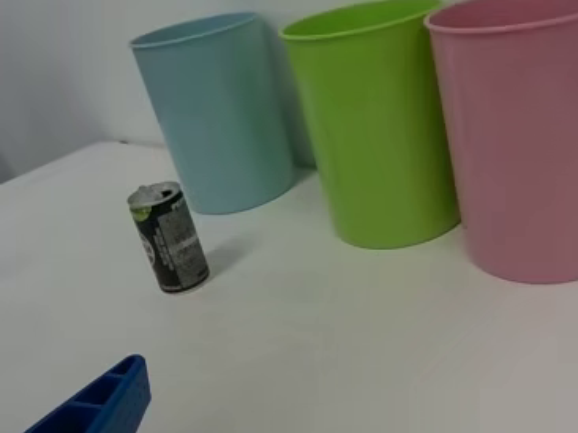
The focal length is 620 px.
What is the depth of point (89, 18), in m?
0.976
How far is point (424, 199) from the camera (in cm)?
58.6
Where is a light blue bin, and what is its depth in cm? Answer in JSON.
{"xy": [215, 109], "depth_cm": 69.6}
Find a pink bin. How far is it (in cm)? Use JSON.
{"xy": [542, 131], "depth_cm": 43.9}
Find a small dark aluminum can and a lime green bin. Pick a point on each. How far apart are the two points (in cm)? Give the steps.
Small dark aluminum can: pixel (168, 237), depth ≈ 58.6 cm
Lime green bin: pixel (381, 119), depth ≈ 53.7 cm
Gap in the image plane ≈ 22.7 cm
Depth gap = 58.6 − 53.7 = 4.9 cm
Total distance = √(gap in the image plane² + depth gap²) = √(22.7² + 4.9²) = 23.2 cm
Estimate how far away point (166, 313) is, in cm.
58.4
